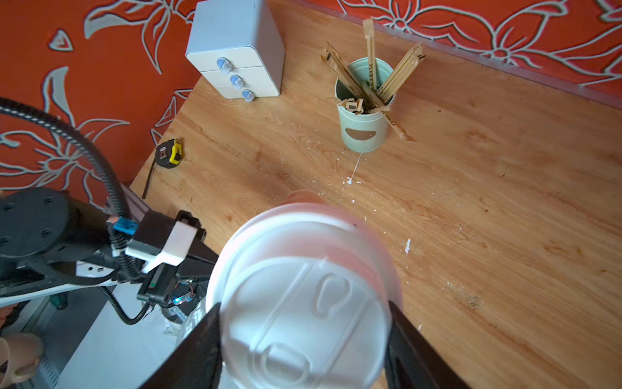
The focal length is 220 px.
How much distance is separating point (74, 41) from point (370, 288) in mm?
733

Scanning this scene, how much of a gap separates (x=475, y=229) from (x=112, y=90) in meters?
0.900

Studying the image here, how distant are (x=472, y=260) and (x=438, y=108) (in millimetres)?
308

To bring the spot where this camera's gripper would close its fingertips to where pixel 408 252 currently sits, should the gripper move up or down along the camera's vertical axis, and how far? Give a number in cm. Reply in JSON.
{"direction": "down", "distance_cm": 6.8}

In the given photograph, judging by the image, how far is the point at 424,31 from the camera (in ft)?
1.766

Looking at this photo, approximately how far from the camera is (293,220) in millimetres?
89

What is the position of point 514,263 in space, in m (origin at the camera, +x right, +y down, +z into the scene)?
(0.388, 0.126, 0.400)

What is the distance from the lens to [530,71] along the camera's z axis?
0.472 meters

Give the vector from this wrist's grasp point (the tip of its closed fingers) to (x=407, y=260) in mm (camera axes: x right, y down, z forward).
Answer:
(209, 84, 348)

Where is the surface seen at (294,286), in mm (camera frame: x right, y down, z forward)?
(-4, 34, 83)

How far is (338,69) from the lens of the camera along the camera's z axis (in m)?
0.365

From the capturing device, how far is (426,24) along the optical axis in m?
0.523

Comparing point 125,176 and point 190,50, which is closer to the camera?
point 190,50

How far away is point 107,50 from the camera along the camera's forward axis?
52.0cm

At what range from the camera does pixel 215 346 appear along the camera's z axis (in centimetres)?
8.1

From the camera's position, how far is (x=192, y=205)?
59.6cm

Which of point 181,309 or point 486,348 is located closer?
point 486,348

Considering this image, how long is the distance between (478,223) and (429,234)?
0.303 ft

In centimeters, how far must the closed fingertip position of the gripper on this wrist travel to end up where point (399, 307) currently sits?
4.2

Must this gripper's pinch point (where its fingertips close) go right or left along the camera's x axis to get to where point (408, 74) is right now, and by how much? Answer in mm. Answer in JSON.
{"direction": "right", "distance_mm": 153}

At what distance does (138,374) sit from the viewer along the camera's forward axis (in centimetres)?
53.0

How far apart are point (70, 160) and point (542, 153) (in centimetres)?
106.8

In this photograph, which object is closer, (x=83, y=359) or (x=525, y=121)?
(x=525, y=121)

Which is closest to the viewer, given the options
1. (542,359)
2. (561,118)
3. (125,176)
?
(542,359)

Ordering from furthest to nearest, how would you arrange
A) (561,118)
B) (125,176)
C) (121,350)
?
(125,176), (121,350), (561,118)

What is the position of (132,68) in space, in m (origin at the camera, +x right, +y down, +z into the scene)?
(-0.457, -0.300, 0.577)

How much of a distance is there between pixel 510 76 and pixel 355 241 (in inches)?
24.38
